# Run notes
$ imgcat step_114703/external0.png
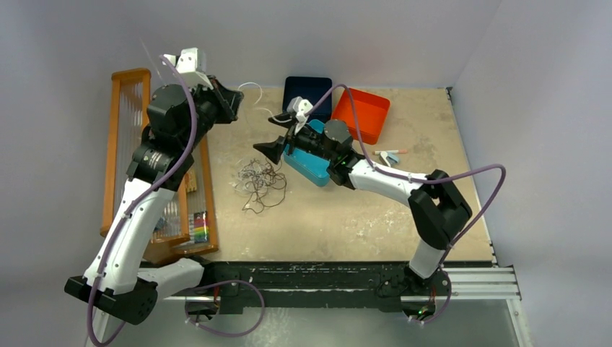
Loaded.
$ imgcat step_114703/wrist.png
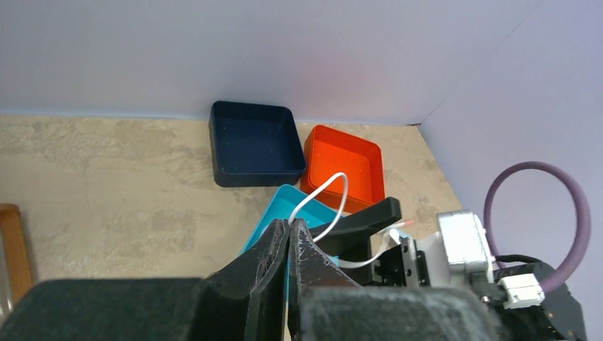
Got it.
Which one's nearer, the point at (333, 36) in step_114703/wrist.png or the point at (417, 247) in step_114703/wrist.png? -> The point at (417, 247) in step_114703/wrist.png
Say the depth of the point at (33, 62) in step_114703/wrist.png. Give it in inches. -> ~19.1 inches
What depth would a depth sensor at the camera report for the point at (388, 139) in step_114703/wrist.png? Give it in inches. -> ~35.4 inches
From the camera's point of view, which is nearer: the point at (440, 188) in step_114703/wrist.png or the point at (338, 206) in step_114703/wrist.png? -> The point at (338, 206) in step_114703/wrist.png
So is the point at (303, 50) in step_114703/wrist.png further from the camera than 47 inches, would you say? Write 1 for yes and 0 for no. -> 0
